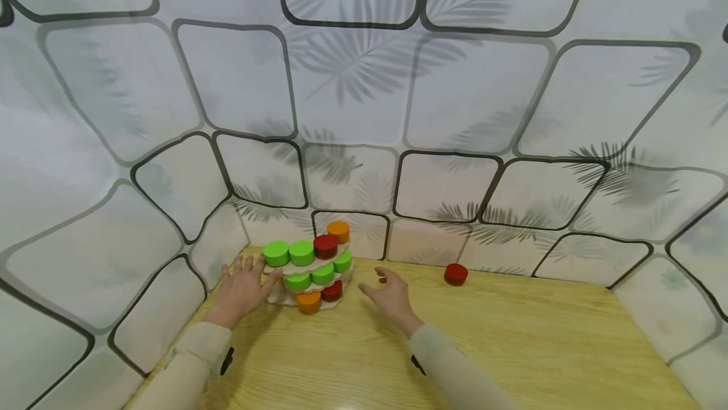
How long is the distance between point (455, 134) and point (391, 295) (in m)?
0.354

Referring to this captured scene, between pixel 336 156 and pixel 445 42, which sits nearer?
pixel 445 42

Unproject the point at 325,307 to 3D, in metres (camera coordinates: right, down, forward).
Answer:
(-0.088, 0.260, 0.629)

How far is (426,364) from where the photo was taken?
1.419ft

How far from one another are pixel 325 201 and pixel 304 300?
0.244m

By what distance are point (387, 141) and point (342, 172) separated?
12.4 centimetres

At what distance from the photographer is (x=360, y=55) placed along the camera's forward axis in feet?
1.361

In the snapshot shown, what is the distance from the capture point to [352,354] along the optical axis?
0.543 m

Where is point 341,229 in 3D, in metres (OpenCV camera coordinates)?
(-0.055, 0.065, 0.653)

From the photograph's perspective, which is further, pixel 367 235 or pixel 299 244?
pixel 367 235

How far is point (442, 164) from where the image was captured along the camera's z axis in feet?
1.737

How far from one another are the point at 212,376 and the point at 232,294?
135 mm

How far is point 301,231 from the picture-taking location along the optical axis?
70.5cm

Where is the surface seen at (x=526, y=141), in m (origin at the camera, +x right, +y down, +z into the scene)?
(0.280, -0.120, 0.472)

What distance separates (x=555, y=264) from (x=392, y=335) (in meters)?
0.459

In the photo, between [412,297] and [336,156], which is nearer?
[336,156]

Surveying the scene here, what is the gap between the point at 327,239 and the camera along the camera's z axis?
2.008 feet

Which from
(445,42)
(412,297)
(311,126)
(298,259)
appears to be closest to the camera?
(445,42)

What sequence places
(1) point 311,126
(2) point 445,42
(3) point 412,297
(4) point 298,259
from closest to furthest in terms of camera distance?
1. (2) point 445,42
2. (1) point 311,126
3. (4) point 298,259
4. (3) point 412,297

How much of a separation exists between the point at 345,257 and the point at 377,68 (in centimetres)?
43.0

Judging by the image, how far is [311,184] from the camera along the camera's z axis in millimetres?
598

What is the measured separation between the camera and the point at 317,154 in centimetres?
54.2

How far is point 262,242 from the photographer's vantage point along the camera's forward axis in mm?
756
